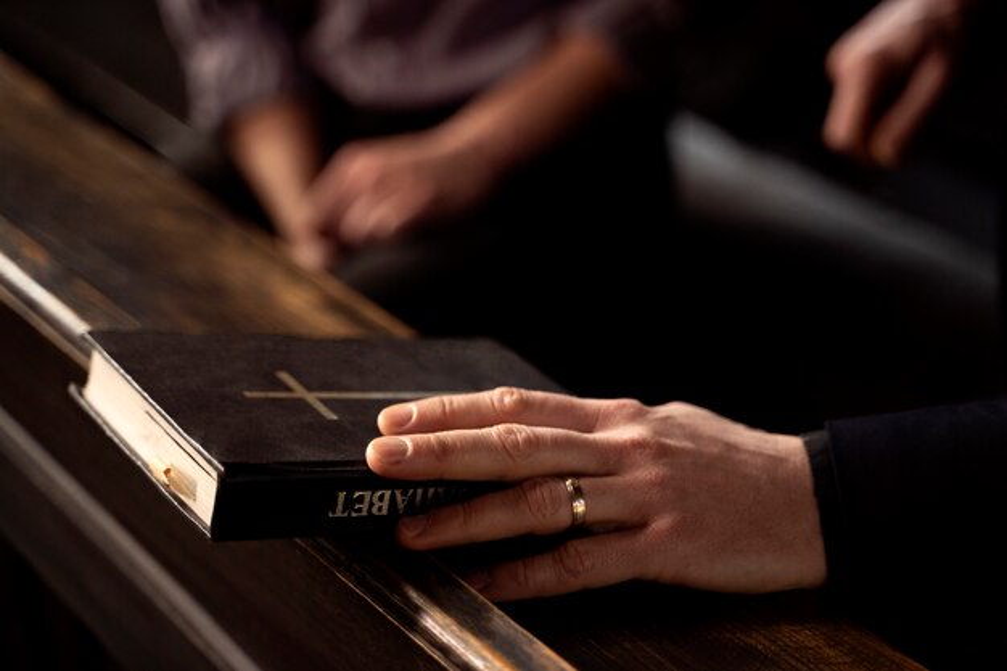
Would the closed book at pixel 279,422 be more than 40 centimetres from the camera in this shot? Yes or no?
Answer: yes
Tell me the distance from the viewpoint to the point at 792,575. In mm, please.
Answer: About 901 millimetres.
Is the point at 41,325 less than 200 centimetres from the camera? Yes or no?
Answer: yes
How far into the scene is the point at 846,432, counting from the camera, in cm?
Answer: The depth is 92.4 centimetres.
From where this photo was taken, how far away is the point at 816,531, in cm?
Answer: Roughly 90.4 centimetres from the viewpoint.
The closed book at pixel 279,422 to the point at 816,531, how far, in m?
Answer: Approximately 0.235 metres.
